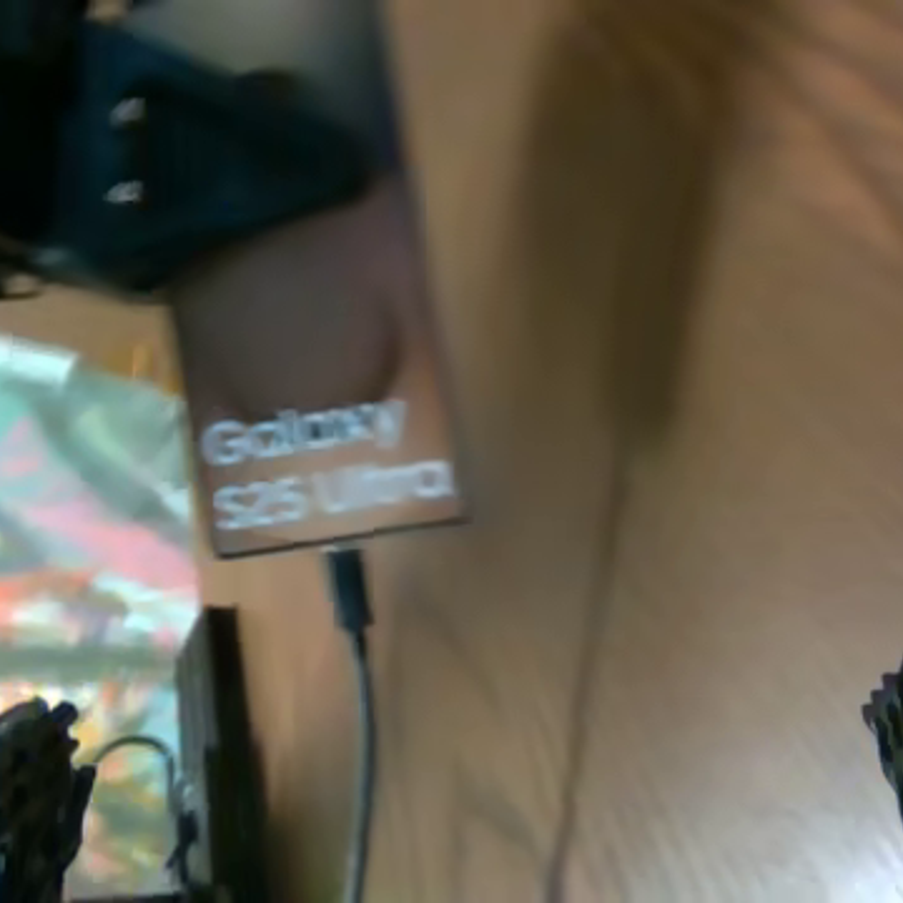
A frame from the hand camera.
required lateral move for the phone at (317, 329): left
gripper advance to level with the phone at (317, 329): 0.146 m
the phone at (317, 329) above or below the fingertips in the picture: above
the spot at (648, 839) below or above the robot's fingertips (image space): below
